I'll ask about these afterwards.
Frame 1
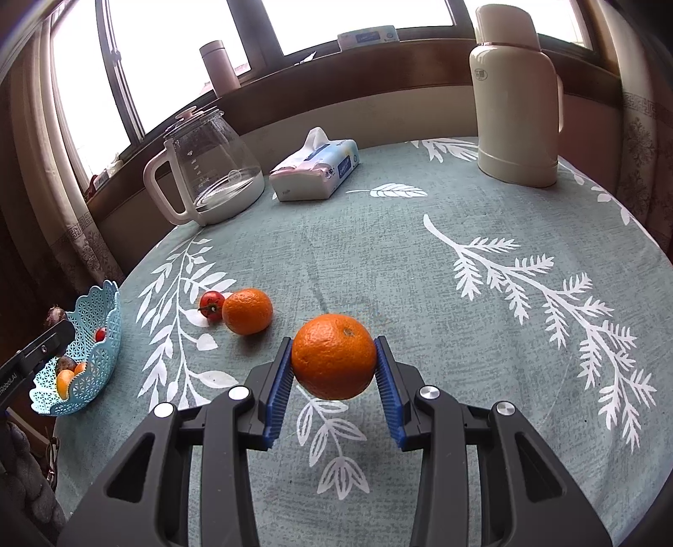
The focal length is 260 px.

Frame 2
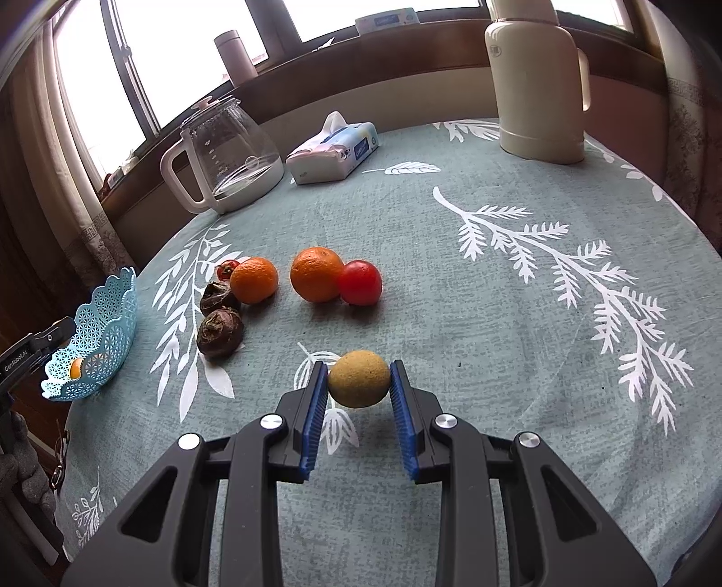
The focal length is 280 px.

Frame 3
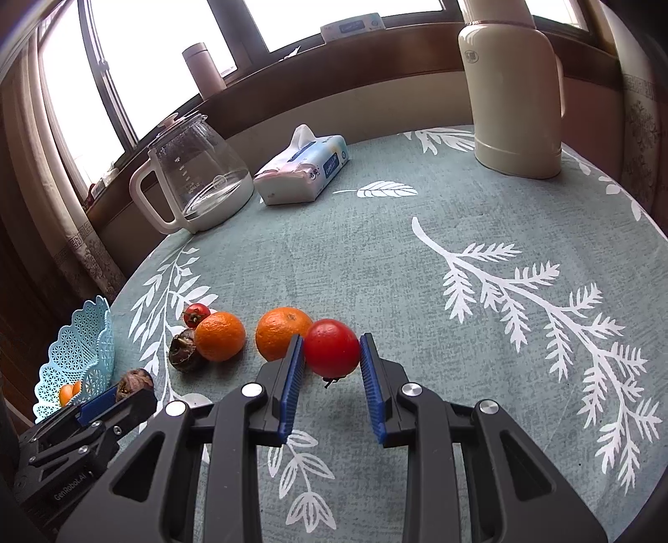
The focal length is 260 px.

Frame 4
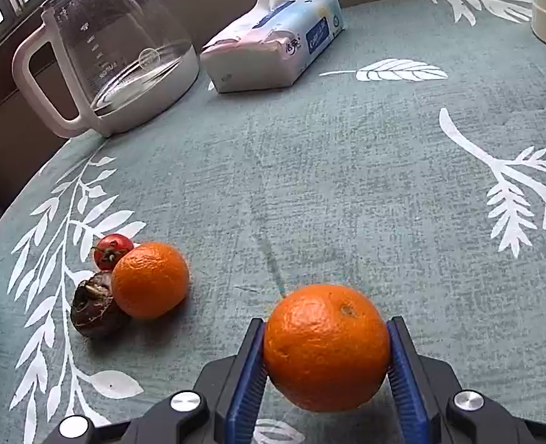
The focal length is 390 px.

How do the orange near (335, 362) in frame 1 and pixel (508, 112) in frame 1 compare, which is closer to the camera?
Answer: The orange near (335, 362) in frame 1.
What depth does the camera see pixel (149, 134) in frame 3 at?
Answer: 23.8 inches.
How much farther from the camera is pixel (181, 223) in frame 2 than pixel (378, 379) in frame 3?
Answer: 25.4 inches.
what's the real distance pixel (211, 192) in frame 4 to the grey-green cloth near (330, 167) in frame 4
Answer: 3.0 inches.
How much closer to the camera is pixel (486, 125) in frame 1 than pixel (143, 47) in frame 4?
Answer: 5.0 inches.
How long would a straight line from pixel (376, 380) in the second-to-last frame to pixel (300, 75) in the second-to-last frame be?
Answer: 21.6 inches.
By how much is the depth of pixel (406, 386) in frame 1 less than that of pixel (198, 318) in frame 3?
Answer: 4.8 inches.
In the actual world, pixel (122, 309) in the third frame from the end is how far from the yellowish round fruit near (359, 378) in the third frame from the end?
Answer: 10.2 inches.
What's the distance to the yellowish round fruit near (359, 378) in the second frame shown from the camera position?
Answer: 4.3 inches.
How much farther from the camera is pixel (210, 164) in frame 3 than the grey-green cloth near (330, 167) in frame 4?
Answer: 5.6 inches.
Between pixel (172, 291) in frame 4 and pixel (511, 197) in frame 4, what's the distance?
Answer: 6.4 inches.
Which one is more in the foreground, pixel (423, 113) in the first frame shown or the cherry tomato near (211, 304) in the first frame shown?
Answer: The cherry tomato near (211, 304) in the first frame shown.
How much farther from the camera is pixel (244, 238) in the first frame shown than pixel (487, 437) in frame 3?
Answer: 10.1 inches.
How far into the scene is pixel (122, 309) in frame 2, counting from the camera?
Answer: 8.1 inches.
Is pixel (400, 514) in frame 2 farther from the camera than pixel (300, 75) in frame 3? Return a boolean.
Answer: False
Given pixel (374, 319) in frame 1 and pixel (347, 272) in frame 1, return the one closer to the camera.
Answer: Pixel (374, 319) in frame 1.
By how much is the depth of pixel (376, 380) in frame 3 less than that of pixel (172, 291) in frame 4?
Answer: 3.6 inches.
